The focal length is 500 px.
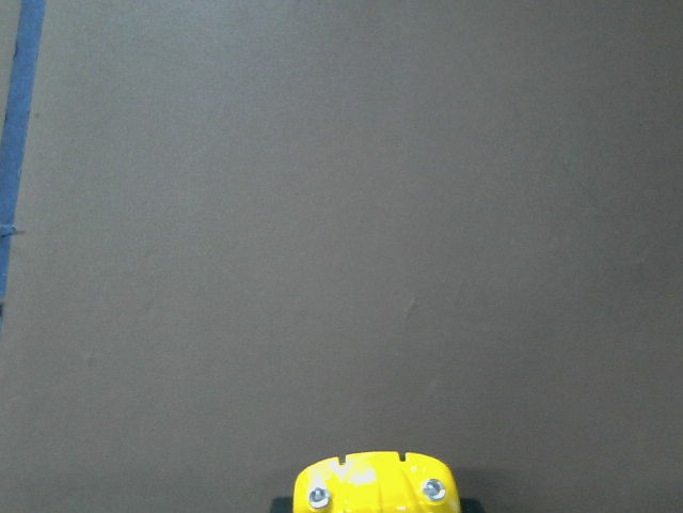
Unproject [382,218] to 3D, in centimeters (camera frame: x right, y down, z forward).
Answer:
(1.6, -1.6, 20.0)

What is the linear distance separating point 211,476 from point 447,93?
17.8 centimetres

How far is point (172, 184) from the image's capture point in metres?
0.20

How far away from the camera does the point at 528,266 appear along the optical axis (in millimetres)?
197

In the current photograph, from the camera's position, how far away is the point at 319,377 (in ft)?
0.63

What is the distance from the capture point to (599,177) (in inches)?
7.93

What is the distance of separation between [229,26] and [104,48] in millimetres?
54

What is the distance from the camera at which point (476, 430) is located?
0.19 metres

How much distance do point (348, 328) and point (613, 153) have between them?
129mm

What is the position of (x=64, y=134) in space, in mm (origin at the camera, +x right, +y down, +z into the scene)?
(-115, -52, 204)

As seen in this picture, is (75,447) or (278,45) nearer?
(75,447)

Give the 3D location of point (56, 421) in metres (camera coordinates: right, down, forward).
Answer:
(-0.110, 0.062, 0.190)

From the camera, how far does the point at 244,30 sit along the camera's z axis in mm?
210

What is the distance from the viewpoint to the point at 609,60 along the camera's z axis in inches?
8.18

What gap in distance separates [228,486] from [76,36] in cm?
19.5

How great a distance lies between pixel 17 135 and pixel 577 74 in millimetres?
234

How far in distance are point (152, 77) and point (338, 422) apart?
0.16m

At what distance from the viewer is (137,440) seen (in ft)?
0.62

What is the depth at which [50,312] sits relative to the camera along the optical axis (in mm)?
195
